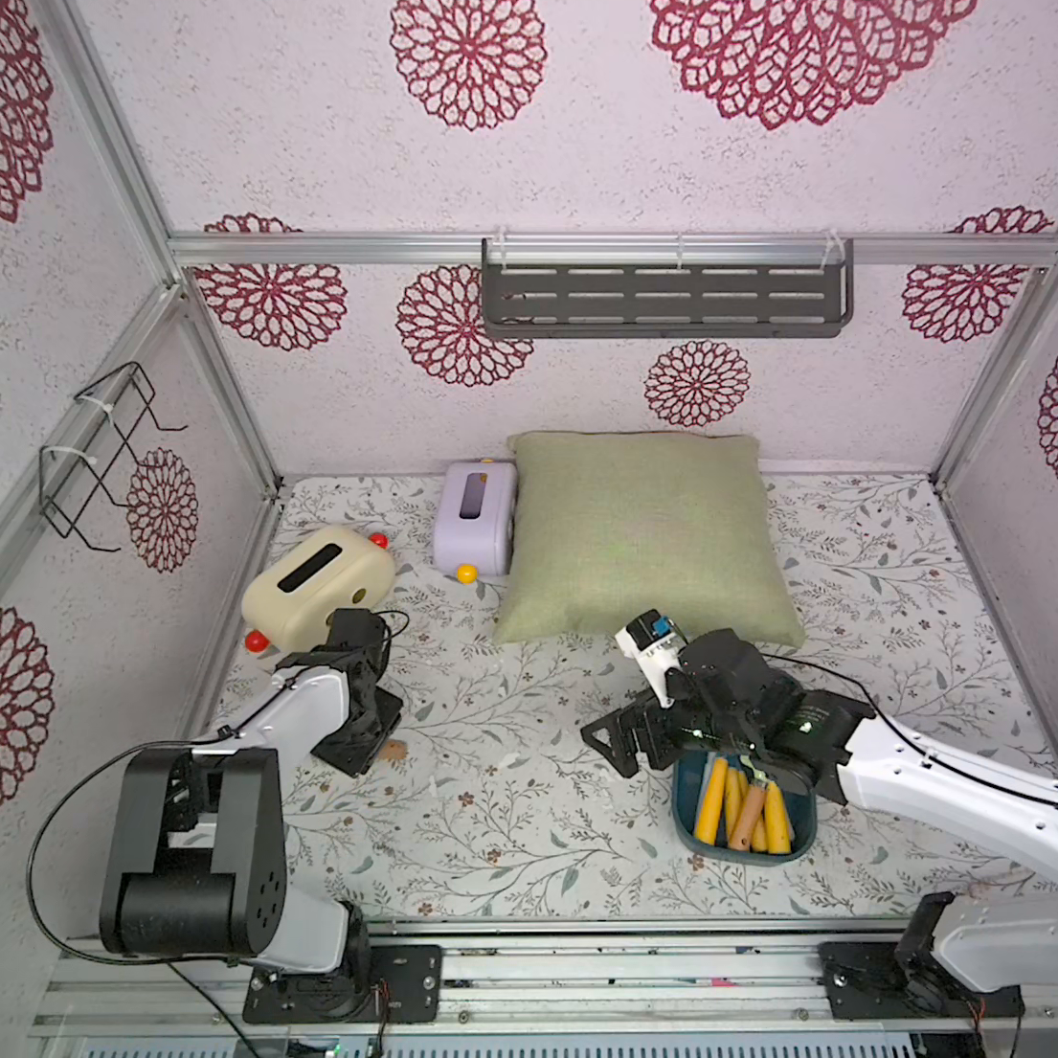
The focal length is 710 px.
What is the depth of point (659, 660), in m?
0.714
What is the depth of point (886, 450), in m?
1.252
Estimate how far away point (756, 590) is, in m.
0.968
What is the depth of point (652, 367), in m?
1.128
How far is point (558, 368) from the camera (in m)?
1.126
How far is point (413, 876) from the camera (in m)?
0.829
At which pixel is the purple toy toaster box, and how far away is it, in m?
(478, 506), 1.061 m
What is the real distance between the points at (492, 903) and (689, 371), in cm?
80.5
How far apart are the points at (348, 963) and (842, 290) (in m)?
0.964
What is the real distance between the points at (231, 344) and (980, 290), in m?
1.110
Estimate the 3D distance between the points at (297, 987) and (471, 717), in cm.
35.8
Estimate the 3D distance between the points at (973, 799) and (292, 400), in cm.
106.7
